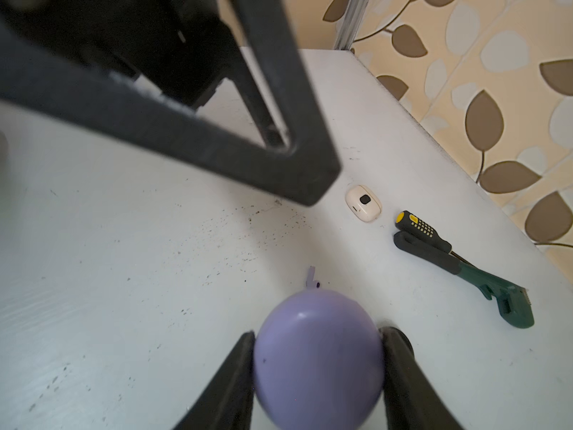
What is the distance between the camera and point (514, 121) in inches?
16.43

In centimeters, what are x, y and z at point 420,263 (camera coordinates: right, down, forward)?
(19.6, 6.6, 33.0)

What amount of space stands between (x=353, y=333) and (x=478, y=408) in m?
0.300

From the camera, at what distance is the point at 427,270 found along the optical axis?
1.073ft

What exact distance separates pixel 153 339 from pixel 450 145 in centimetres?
64.2

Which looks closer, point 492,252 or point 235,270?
point 235,270

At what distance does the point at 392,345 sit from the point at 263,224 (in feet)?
0.761

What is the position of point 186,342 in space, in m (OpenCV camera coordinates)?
(-0.085, 0.104, 0.226)

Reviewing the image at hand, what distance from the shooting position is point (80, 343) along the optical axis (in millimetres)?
213

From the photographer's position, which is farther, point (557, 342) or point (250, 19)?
point (557, 342)

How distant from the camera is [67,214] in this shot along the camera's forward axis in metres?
0.260

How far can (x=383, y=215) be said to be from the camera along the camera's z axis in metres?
0.361

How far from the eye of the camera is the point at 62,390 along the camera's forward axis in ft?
0.649

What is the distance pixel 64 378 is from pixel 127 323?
4.4cm

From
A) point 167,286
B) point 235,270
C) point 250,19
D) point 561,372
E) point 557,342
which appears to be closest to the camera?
point 250,19

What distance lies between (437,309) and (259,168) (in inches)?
13.37

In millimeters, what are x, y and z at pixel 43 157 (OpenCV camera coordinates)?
(-247, -56, 283)

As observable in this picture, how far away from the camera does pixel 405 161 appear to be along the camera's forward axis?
1.480ft

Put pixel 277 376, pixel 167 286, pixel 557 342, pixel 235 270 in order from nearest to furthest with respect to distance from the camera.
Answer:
pixel 277 376
pixel 167 286
pixel 235 270
pixel 557 342

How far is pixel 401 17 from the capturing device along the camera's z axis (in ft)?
1.765

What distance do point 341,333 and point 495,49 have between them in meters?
0.609

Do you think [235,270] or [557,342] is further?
[557,342]

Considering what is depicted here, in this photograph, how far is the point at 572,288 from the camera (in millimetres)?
390
